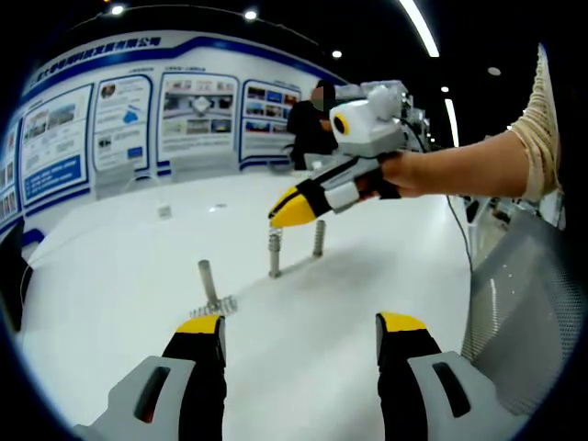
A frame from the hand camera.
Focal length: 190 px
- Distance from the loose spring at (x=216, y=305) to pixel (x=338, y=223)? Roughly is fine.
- 33 centimetres
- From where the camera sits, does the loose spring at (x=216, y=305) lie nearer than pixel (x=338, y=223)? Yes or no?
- Yes
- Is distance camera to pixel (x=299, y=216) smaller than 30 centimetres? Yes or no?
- Yes
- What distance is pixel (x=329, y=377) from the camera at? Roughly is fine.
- 12 centimetres
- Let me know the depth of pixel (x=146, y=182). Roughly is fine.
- 156 centimetres
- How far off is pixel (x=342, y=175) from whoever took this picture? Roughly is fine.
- 20 centimetres
